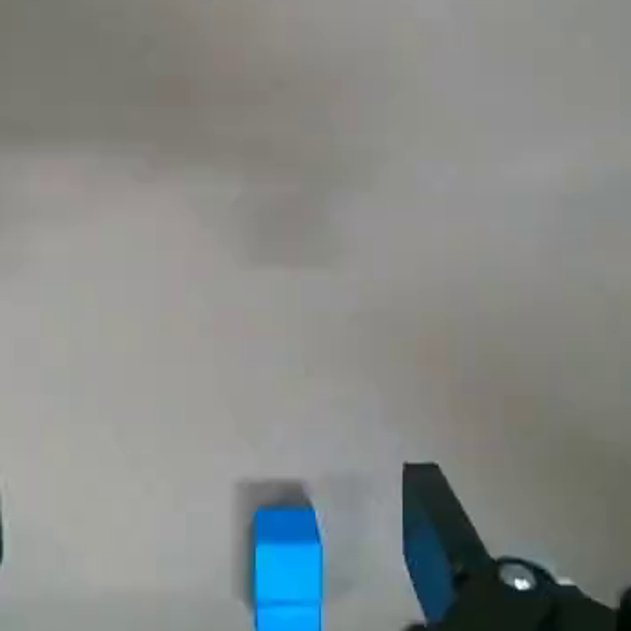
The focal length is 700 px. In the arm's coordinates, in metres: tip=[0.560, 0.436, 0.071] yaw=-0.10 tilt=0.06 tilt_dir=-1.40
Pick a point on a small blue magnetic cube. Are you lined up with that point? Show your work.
Small blue magnetic cube: pixel (289, 552)
Going straight down, the gripper lands at: (215, 363)
Gap right in the picture: about 0.023 m
Gap up in the picture: about -0.054 m
Picture right, in the arm's axes = (cos(yaw), sin(yaw)) = (cos(-0.10), sin(-0.10)) = (0.995, -0.100)
Picture up, in the arm's axes = (-sin(yaw), cos(yaw)) = (0.100, 0.995)
Move = gap right * picture right + gap up * picture up = 0.023 * (0.995, -0.100) + (-0.054) * (0.100, 0.995) = (0.017, -0.056) m
Goal = tip + move = (0.560, 0.436) + (0.017, -0.056) = (0.577, 0.380) m
Distance to move = sqrt(0.017^2 + (-0.056)^2) = 0.059 m
Lined up (within 0.02 m)? 0.059 >= 0.02, so no
